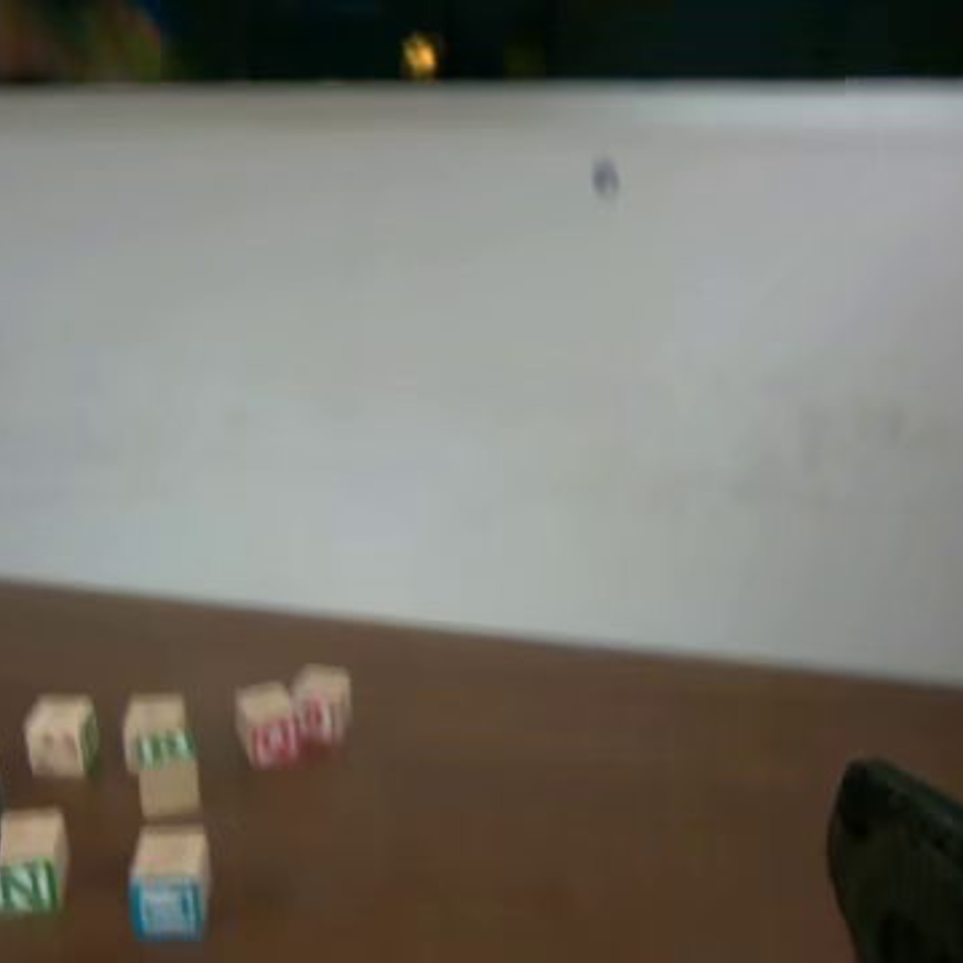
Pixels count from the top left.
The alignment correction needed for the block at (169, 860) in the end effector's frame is 11 centimetres to the left and 25 centimetres down.
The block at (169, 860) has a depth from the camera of 39 centimetres.
